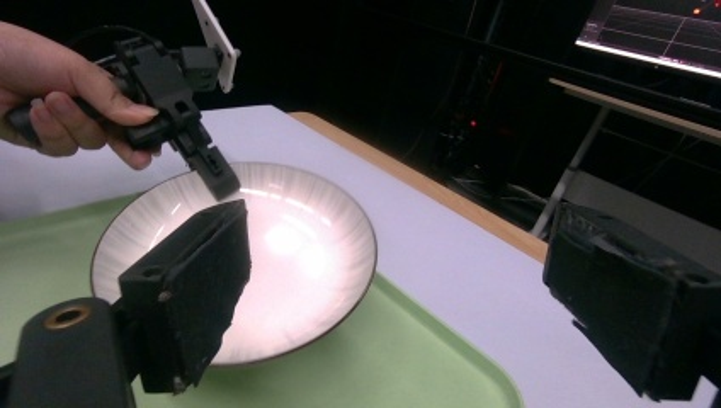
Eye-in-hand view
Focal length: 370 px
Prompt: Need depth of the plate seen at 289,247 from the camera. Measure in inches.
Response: About 11.4 in

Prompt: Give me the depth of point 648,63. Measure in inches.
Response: About 51.9 in

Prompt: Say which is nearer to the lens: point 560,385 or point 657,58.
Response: Point 560,385

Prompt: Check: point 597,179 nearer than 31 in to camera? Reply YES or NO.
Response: NO

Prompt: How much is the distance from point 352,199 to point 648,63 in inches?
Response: About 60.7 in

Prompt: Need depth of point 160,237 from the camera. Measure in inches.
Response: About 10.7 in

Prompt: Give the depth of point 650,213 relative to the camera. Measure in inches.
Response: About 58.8 in

